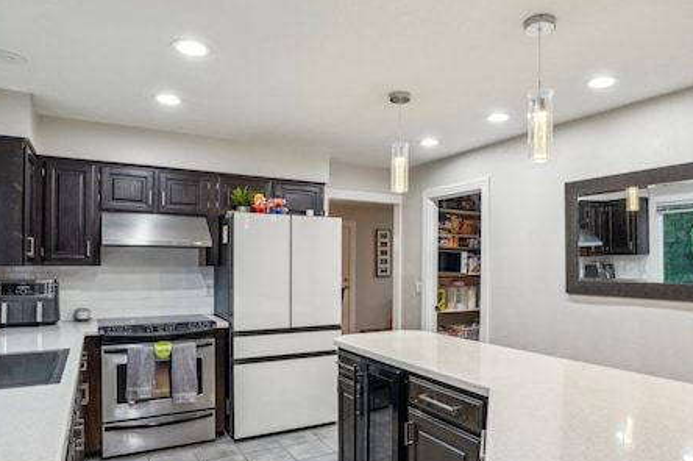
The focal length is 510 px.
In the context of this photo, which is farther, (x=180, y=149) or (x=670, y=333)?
(x=180, y=149)

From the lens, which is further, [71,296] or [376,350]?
[71,296]

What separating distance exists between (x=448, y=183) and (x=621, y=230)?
1.97 m

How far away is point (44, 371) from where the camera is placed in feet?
8.22

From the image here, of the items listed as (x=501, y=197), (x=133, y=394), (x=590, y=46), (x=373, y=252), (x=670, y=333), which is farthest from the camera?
(x=373, y=252)

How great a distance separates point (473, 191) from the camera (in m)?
4.69

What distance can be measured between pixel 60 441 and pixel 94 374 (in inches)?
96.2

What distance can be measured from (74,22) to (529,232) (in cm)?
326

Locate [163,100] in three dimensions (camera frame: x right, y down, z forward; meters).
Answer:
(-1.21, -0.85, 3.55)

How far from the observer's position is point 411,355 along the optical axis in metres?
2.48

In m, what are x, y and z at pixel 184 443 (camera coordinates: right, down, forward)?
(-1.21, 1.61, 3.81)

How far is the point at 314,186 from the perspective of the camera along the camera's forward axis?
491 centimetres

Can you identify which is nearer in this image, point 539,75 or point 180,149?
point 539,75

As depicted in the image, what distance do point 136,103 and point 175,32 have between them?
1.28 metres

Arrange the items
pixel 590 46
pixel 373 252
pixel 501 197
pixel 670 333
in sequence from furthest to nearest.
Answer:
pixel 373 252
pixel 501 197
pixel 670 333
pixel 590 46

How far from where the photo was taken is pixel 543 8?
84.0 inches

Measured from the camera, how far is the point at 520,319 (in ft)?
13.2

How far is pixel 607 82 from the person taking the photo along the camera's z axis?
2918mm

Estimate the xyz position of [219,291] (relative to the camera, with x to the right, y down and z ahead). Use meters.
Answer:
(-1.08, 0.53, 4.41)

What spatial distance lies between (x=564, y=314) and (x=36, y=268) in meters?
4.01

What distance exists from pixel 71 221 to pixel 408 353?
2.85m

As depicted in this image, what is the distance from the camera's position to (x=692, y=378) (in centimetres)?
280

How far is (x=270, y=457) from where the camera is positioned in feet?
11.8
